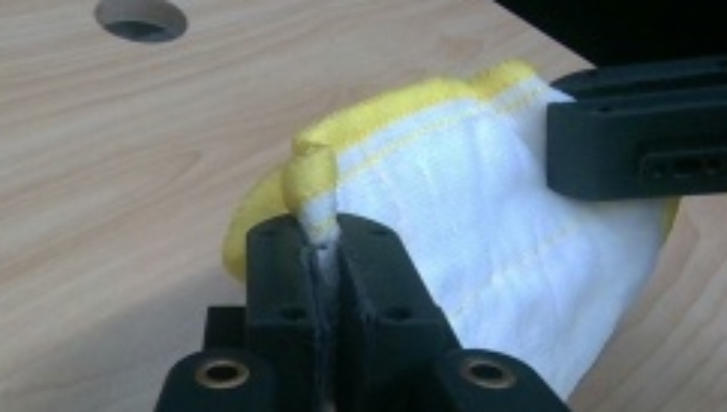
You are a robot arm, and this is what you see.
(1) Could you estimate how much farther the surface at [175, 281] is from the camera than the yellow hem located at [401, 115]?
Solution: about 10 centimetres
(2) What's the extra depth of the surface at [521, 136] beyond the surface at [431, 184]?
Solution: about 3 centimetres
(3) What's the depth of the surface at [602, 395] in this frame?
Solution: about 26 centimetres
